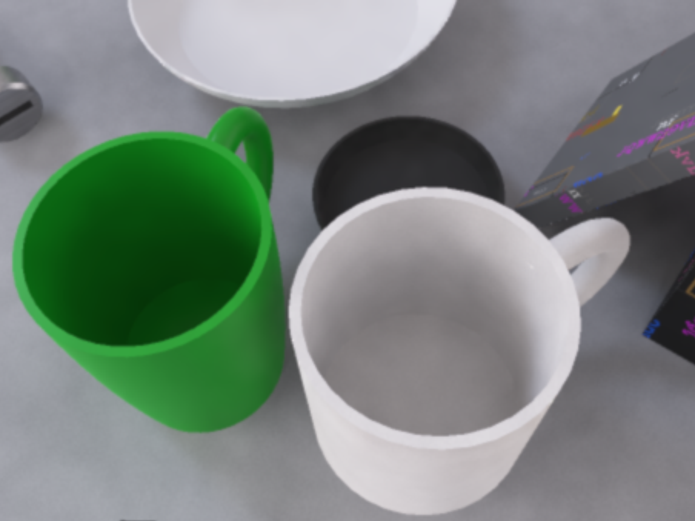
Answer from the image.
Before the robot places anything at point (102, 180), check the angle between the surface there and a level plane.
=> 89°
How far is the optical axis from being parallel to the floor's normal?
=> 29°
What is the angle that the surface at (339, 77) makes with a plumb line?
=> 90°
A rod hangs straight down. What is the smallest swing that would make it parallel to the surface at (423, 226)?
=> 0°
